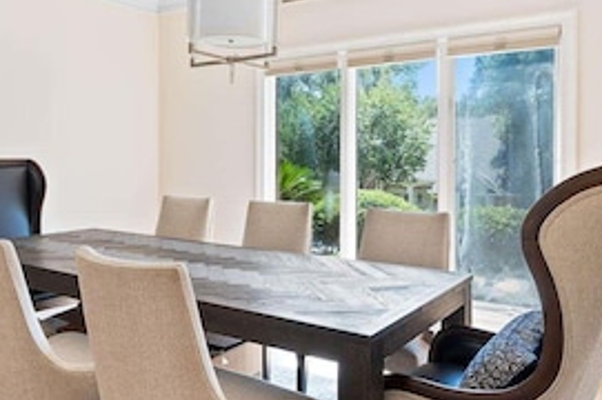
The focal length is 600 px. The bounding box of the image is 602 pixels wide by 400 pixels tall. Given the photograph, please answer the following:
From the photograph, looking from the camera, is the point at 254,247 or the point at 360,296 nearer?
the point at 360,296

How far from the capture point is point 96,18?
15.2 feet

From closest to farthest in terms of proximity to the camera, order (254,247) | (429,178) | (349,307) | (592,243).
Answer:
(592,243)
(349,307)
(254,247)
(429,178)

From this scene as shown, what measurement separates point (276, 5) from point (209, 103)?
2558 mm

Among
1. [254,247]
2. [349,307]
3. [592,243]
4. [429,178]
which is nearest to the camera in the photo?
[592,243]

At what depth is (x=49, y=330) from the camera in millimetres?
2685

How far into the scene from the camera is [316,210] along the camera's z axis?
4584 mm

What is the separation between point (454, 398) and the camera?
65.0 inches

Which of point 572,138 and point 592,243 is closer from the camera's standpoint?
point 592,243

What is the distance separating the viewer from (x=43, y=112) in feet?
14.0

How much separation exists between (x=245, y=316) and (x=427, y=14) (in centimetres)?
278

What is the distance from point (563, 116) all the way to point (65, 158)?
11.2ft

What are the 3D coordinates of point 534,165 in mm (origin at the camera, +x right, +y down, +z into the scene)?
(1354, -223, 3710)

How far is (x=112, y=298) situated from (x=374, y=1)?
3.24m

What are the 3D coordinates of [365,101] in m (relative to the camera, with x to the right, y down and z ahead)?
(0.44, -0.72, 4.33)

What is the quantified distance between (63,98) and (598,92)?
141 inches

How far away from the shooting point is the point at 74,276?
226 cm

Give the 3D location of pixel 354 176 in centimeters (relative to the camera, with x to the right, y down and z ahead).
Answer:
(36, -19, 439)

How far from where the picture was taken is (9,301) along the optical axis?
175 cm

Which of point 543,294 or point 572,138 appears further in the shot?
point 572,138

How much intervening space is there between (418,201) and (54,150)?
268 cm

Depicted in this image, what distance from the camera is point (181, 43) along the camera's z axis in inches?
200

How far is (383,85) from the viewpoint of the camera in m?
4.24
